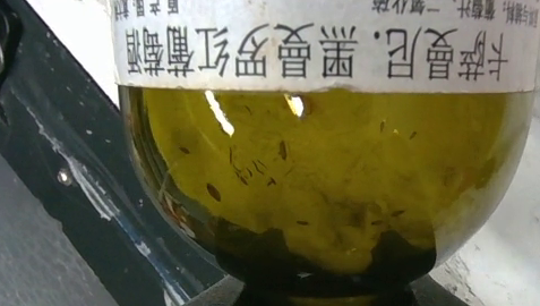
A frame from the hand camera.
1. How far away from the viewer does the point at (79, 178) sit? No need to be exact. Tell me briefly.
Somewhere near 362 millimeters.
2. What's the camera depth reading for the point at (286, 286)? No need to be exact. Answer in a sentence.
I'd say 83 millimeters.
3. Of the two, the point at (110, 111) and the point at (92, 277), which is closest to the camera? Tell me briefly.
The point at (110, 111).
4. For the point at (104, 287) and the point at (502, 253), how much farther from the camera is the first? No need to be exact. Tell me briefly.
189 millimeters more distance.
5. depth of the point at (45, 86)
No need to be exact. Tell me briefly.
Roughly 369 millimeters.
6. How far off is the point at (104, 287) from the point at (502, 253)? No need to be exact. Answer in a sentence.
The distance is about 290 millimeters.
